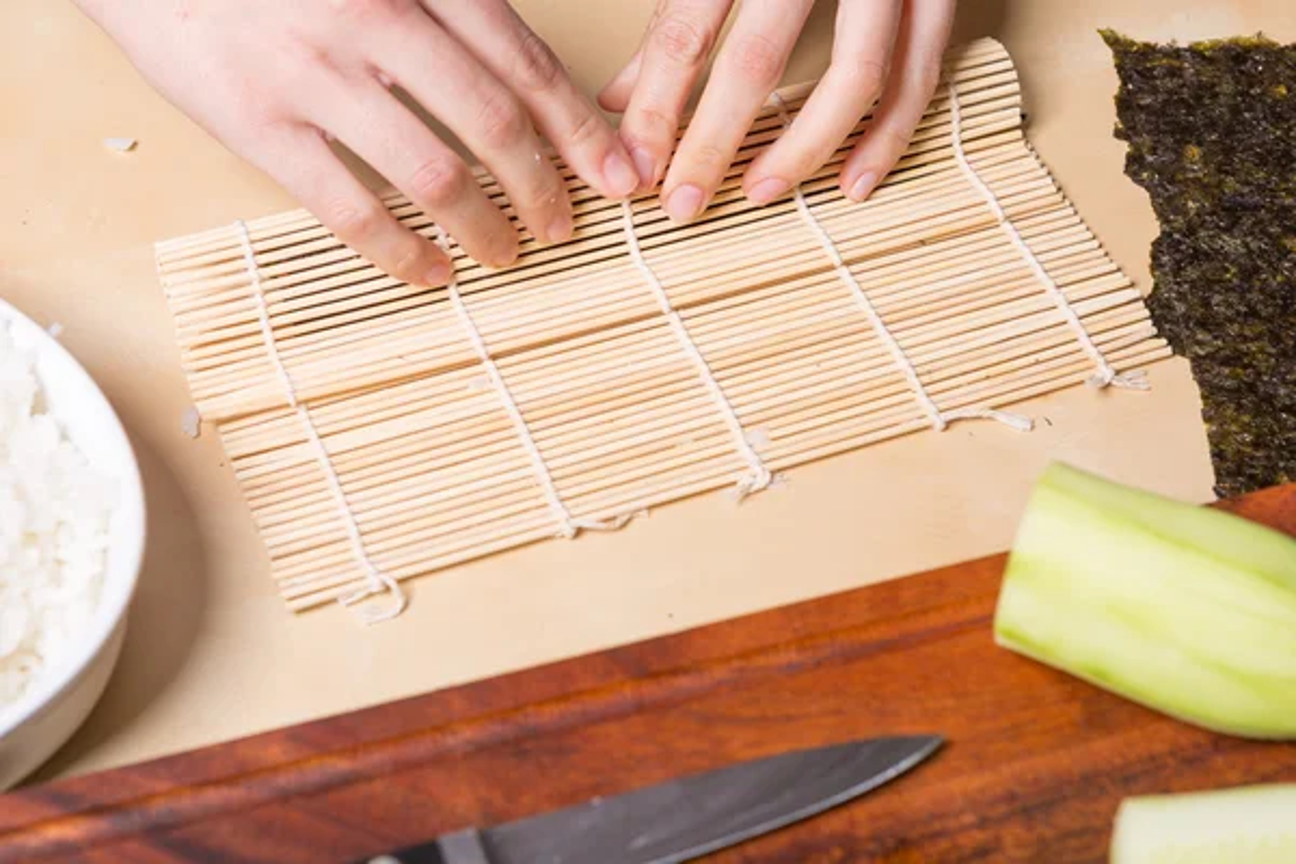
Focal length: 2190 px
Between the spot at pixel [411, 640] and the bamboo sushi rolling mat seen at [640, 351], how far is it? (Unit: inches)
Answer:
Approx. 4.0 inches
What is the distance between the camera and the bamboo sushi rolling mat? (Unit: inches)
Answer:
Approx. 22.8 inches
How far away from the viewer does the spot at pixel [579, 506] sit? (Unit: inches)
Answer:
Approx. 21.9 inches
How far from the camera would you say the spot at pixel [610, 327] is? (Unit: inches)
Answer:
Approx. 23.0 inches
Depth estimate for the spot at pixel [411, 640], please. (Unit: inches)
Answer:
Approx. 21.2 inches
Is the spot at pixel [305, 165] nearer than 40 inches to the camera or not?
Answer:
Yes
